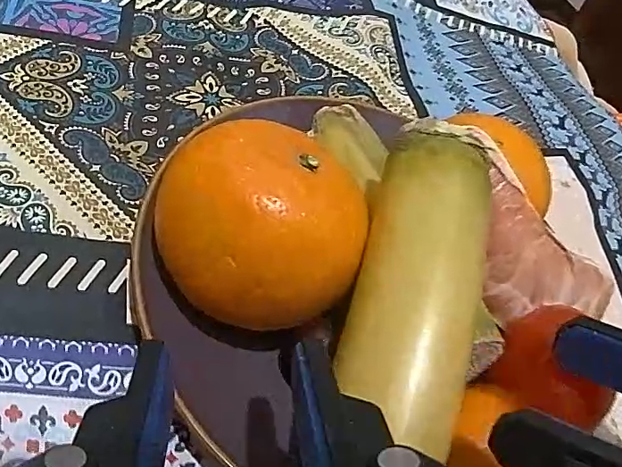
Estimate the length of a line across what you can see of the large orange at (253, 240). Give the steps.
Physical span ≈ 6.1 cm
Endpoints: (235, 325), (280, 124)
Span in pixels = √((280 - 235)² + (325 - 124)²) = 206 px
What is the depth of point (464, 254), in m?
0.14
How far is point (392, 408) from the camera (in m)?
0.12
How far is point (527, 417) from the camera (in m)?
0.11
